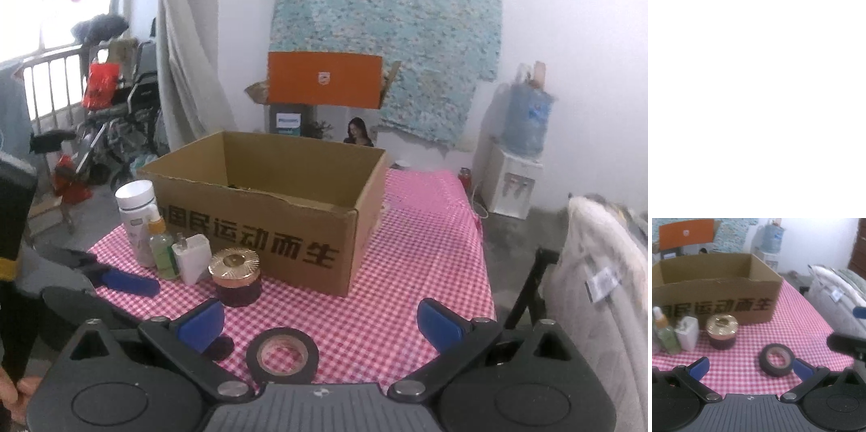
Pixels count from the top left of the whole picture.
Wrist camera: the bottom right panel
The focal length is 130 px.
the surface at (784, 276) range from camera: 188.3 cm.
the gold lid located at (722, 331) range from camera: 20.8 cm.
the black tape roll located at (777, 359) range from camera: 23.7 cm.
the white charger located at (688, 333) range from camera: 18.9 cm.
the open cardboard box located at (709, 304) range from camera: 22.2 cm.
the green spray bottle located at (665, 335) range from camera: 16.9 cm.
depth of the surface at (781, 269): 189.0 cm.
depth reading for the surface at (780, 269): 189.0 cm.
